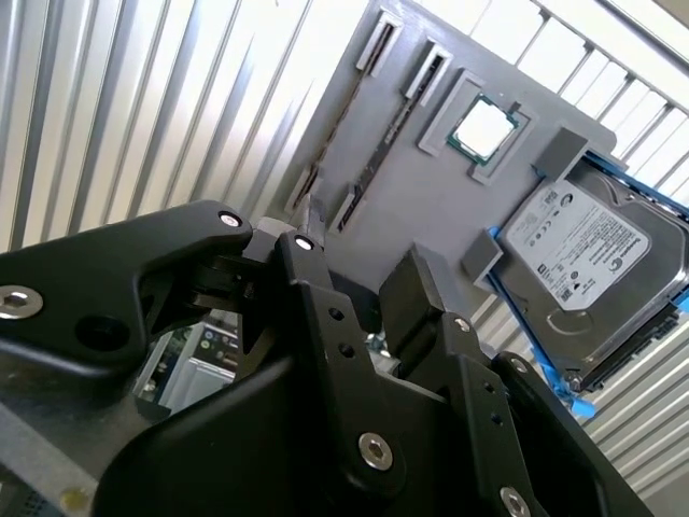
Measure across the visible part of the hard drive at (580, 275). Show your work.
Physical span ~ 10.6 cm
Edge pixels: (522, 323), (667, 205)
Span in the image = sqrt((667 - 522)**2 + (323 - 205)**2) = 187 px
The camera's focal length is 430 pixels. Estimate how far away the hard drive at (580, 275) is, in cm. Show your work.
Depth = focal length * physical span / span in the image = 430 * 10.6 / 187 = 24.4 cm
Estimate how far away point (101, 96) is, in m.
0.30
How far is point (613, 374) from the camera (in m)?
0.22
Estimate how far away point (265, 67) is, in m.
0.29
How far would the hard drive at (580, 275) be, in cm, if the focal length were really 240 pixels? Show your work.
Depth = focal length * physical span / span in the image = 240 * 10.6 / 187 = 13.6 cm
